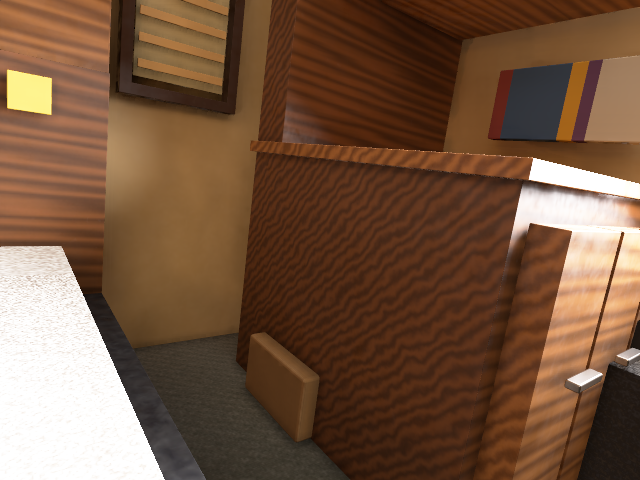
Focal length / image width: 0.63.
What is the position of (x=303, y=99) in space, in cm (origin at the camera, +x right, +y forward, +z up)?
(-5.9, 145.8, 50.0)

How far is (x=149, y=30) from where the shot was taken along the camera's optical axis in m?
1.474

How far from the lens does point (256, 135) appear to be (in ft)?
6.095

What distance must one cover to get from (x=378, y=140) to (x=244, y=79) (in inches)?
25.03

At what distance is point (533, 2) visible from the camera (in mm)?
1409

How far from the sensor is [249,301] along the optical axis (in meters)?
1.643

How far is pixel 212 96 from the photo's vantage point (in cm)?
170.3

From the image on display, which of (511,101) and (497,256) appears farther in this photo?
(511,101)

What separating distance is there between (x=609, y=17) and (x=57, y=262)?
197.7cm

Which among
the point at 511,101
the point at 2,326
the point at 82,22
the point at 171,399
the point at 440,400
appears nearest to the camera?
the point at 2,326

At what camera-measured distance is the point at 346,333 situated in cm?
117.1

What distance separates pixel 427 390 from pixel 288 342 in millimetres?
589

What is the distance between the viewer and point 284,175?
4.695ft

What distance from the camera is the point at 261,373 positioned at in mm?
1444

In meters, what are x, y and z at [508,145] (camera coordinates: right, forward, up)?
(0.817, 1.778, 0.410)

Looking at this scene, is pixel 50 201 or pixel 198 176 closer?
pixel 50 201

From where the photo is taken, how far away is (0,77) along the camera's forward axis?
1.100 meters

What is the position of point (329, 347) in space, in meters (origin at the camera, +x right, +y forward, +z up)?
(0.029, 1.234, -0.323)

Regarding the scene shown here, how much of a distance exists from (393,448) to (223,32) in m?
1.563

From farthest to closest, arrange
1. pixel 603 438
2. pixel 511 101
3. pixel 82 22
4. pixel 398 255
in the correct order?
pixel 511 101, pixel 82 22, pixel 603 438, pixel 398 255

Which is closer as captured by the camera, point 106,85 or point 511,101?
point 106,85

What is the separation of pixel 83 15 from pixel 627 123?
5.464 ft

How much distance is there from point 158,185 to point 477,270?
4.259 ft
